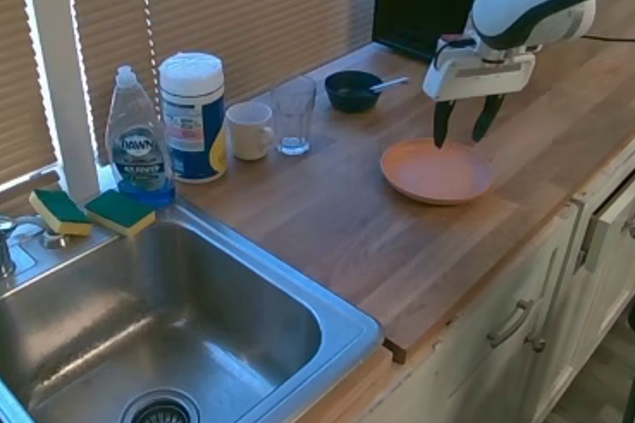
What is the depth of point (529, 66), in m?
1.120
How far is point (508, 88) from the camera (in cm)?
113.1
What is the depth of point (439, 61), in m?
1.051
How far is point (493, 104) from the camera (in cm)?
114.7
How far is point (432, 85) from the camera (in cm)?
106.6
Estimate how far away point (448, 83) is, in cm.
106.4
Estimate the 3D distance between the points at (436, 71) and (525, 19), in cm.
20.0
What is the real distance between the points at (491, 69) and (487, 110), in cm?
9.3
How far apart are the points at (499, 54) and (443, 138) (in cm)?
16.9
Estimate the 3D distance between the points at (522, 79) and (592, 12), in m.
0.209
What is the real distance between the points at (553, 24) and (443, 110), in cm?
24.2
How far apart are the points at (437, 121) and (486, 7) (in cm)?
26.6
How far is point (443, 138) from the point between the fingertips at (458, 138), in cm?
5.1
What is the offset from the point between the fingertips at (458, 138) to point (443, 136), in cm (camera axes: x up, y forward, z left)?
0.3, -3.8, 3.7
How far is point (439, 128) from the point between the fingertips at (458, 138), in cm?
6.0
